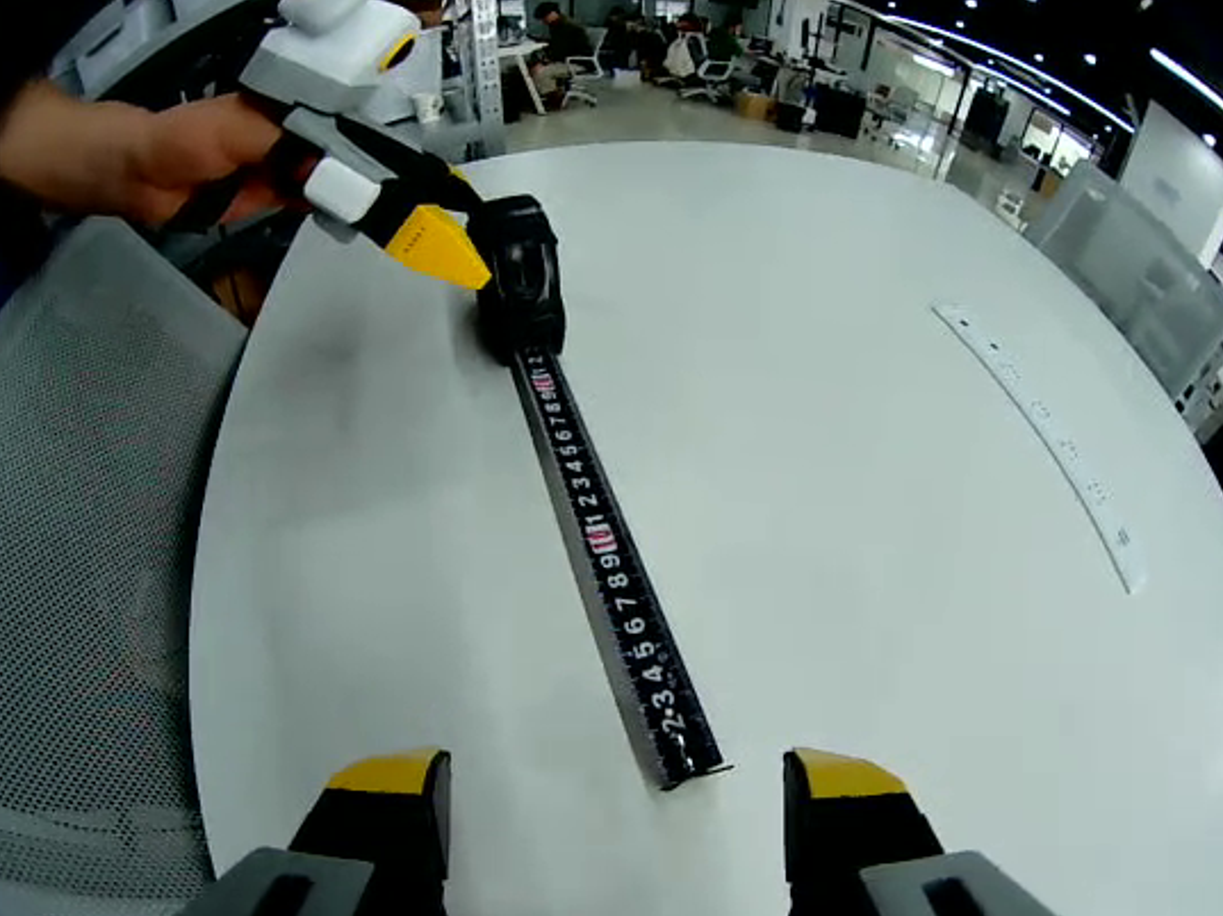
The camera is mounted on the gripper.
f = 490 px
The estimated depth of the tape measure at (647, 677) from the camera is 16.6 centimeters.
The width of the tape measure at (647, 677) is 2.6 centimeters.
